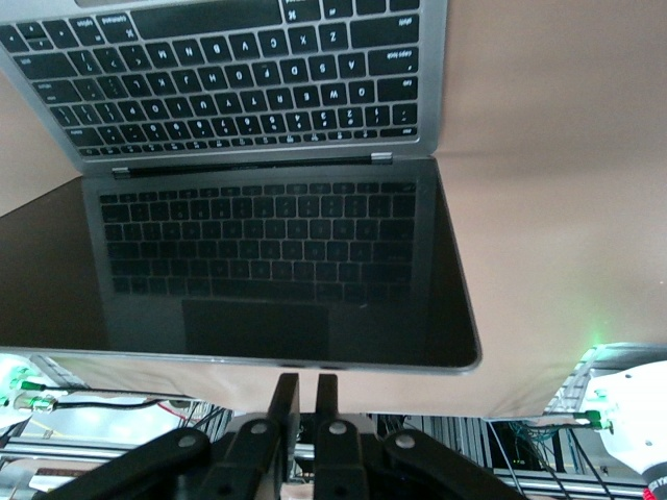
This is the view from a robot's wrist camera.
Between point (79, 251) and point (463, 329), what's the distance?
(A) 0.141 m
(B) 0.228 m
(B) 0.228 m
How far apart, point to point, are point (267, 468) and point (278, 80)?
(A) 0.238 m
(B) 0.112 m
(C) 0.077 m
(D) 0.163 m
(A) 0.238 m
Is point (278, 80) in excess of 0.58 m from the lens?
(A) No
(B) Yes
(A) No
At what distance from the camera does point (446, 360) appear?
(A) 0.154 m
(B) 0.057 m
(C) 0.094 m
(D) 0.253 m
(A) 0.154 m
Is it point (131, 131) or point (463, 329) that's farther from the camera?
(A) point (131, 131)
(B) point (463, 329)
(A) point (131, 131)
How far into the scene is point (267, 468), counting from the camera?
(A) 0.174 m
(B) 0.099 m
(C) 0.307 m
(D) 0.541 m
(B) 0.099 m
